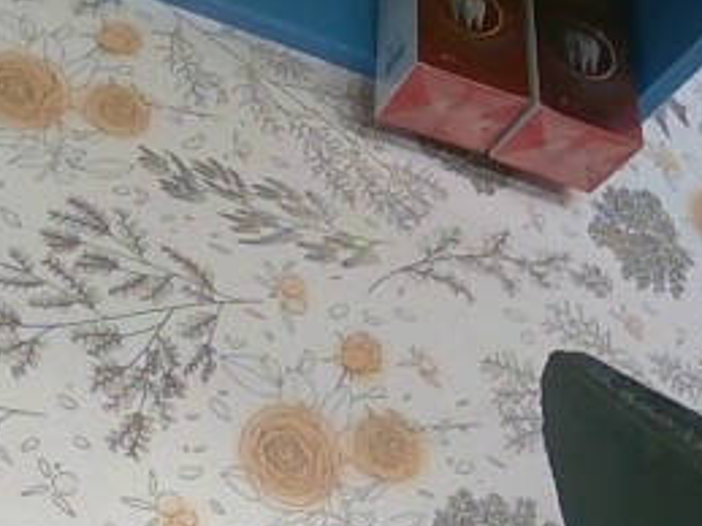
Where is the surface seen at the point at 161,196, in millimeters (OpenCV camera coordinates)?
(-77, -27, 425)

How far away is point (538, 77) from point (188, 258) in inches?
7.03

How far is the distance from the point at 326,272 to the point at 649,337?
0.161 meters

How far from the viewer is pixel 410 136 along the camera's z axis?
50.2 centimetres

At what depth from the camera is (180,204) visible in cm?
42.7

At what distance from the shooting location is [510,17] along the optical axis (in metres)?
0.494

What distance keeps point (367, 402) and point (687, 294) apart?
19.2 centimetres

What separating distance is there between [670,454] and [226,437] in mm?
289

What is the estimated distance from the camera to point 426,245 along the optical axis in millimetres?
473

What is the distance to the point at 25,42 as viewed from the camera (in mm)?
435

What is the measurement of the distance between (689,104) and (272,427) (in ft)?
1.107

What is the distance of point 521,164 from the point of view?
497 mm

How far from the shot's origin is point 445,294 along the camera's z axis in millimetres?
463

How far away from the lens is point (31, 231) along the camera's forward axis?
39.2cm

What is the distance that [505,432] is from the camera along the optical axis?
440mm

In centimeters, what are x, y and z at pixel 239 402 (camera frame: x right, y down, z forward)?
(-4.2, 5.2, 39.5)

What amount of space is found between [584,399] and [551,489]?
1.021 feet

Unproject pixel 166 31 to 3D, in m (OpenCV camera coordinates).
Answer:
(-0.083, -0.104, 0.471)
